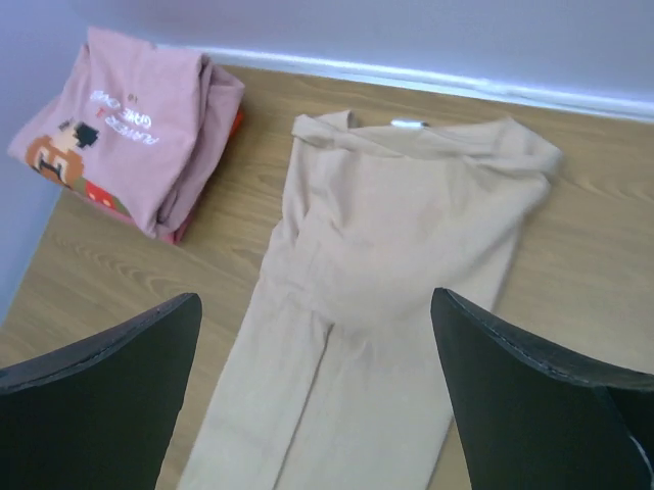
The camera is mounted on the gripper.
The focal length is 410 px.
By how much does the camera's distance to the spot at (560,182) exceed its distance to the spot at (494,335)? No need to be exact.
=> roughly 247 millimetres
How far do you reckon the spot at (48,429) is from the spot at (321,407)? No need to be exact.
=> roughly 336 millimetres
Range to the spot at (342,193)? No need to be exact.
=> roughly 424 millimetres
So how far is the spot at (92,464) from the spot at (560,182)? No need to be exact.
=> roughly 374 millimetres
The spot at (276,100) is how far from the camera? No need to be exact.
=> roughly 493 millimetres
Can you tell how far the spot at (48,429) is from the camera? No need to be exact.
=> roughly 69 millimetres
